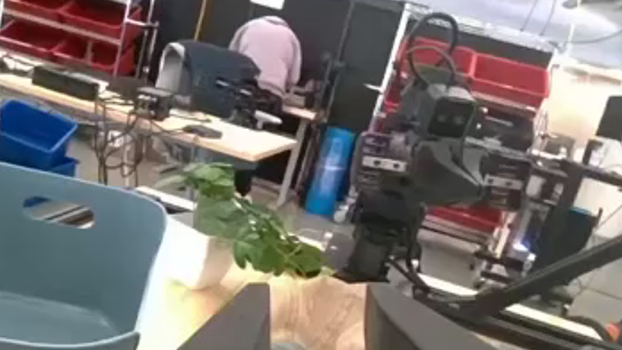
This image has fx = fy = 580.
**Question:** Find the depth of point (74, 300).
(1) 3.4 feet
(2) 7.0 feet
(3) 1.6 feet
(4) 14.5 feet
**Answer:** 3

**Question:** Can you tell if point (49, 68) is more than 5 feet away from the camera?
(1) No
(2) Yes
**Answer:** 2

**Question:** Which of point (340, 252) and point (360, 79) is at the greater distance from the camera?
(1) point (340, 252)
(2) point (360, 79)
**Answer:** 2

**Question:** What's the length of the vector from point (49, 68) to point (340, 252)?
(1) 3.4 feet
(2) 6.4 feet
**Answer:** 2

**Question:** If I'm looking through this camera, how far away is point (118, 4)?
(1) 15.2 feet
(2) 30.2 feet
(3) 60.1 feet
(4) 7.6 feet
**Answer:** 1

